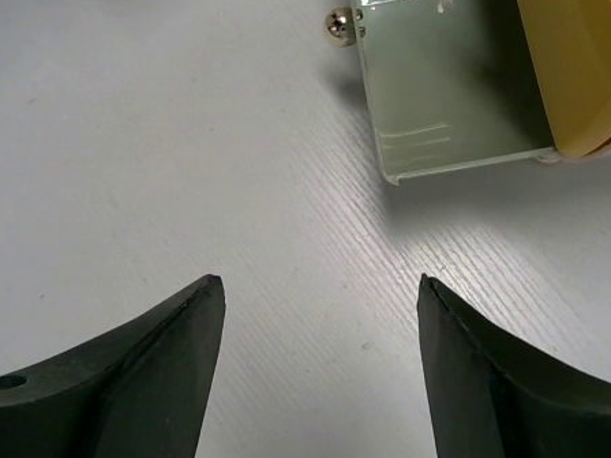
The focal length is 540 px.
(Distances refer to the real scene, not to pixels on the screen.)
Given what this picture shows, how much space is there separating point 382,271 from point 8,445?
11.48 inches

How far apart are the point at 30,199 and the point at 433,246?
28.0cm

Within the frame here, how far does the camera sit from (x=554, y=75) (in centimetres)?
23.0

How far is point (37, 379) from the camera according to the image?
80mm

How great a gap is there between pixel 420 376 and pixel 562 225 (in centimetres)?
13.0

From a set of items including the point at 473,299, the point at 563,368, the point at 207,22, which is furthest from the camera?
the point at 207,22

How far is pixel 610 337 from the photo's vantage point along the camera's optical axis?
0.307 m

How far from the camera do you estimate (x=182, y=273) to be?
1.174ft

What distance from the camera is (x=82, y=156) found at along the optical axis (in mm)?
387

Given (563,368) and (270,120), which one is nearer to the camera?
(563,368)

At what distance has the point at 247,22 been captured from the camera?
38.8cm

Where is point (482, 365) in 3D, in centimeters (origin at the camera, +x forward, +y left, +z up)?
(8.6, -2.9, -2.3)

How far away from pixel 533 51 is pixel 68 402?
250 millimetres

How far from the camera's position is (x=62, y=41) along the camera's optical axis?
0.410 meters

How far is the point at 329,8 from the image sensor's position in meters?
0.380

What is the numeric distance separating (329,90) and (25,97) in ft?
0.739

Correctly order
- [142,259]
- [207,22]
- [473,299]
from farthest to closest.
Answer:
[207,22] → [142,259] → [473,299]

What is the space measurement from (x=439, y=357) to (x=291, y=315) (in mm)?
225

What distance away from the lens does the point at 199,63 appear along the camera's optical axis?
0.388 m

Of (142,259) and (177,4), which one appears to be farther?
(177,4)

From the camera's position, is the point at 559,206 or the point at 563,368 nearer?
the point at 563,368

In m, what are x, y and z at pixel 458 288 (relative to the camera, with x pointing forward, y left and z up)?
(0.327, -0.096, -0.037)

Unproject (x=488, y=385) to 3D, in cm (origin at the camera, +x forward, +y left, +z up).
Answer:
(8.1, -2.8, -2.4)
